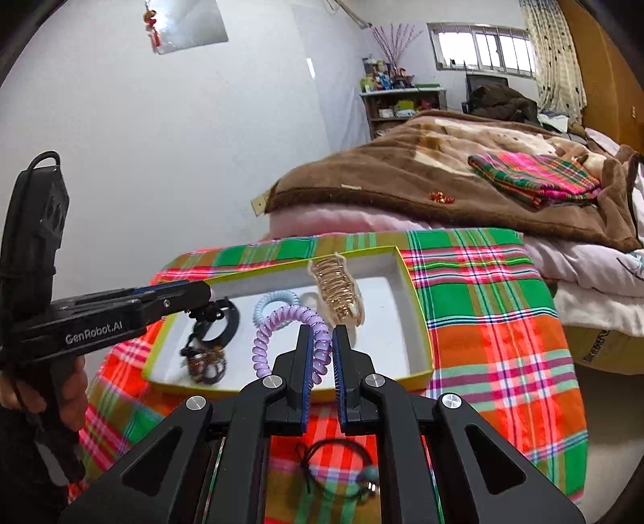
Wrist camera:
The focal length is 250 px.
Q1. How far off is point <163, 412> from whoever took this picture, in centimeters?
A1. About 19.4 centimeters.

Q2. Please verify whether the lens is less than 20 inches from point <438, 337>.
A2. Yes.

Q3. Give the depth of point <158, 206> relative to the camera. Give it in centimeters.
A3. I'd say 80.8 centimeters.

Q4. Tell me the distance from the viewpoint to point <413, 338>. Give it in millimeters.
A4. Maybe 198 millimeters.

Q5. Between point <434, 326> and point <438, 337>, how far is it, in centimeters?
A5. Looks like 1.3 centimeters.

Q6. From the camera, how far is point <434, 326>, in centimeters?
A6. 20.7 centimeters or so.

